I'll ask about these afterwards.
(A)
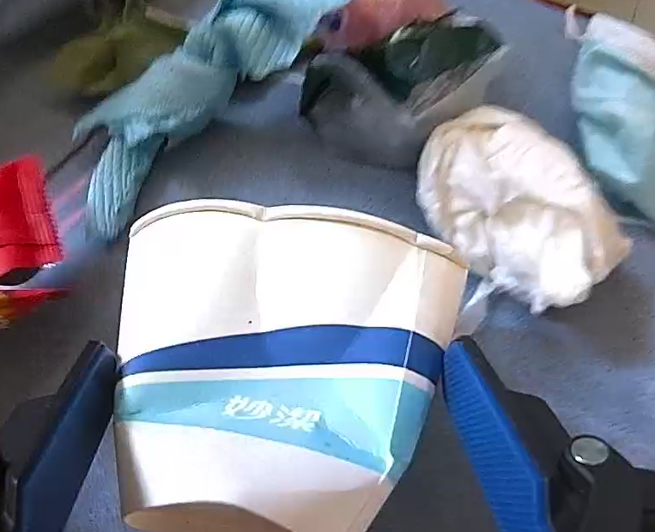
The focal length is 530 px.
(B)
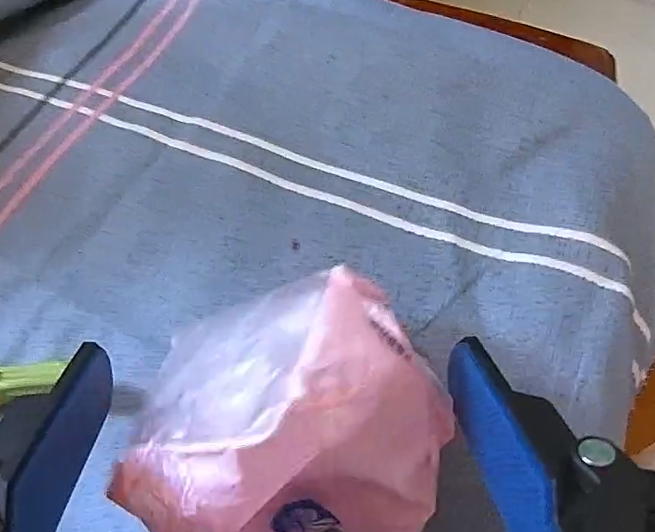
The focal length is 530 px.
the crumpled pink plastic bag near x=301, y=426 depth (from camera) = 9 centimeters.
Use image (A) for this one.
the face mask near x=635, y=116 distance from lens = 16 centimeters.
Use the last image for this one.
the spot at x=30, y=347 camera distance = 16 centimeters.
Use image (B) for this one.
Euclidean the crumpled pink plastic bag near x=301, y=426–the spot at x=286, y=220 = 11 centimeters.
